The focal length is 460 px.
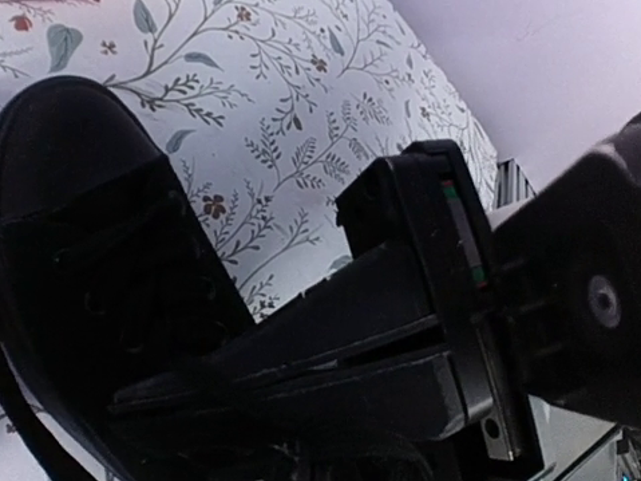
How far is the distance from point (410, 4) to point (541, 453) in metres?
0.596

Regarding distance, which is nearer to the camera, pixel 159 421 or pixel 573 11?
pixel 159 421

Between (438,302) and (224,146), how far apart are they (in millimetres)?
175

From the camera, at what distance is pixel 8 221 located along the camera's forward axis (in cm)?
12.0

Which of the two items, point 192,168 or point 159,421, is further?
point 192,168

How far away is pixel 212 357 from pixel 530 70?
62.1cm

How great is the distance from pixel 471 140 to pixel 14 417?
0.546 metres

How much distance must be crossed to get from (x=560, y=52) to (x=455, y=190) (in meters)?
0.561

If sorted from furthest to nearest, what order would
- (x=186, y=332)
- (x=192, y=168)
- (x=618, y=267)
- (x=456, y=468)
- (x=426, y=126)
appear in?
(x=426, y=126)
(x=192, y=168)
(x=186, y=332)
(x=456, y=468)
(x=618, y=267)

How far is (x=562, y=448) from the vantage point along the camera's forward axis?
45.0 cm

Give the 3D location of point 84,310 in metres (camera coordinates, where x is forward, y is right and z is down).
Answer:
(0.128, -0.073, 0.022)

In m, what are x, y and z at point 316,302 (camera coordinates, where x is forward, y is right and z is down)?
(0.102, -0.001, 0.014)

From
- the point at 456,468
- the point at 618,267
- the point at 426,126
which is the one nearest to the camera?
the point at 618,267

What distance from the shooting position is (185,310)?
13.9 centimetres

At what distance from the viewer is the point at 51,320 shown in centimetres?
12.3

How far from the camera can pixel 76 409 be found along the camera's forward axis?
12.3 centimetres

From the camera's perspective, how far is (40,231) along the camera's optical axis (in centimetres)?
12.4

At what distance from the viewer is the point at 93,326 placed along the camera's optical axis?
12.8cm

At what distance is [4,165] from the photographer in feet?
0.402

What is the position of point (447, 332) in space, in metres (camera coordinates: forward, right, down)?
(0.101, 0.029, 0.021)

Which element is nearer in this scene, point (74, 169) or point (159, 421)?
point (159, 421)

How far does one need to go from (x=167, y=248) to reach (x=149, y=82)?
4.78 inches

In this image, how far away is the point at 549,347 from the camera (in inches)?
2.56
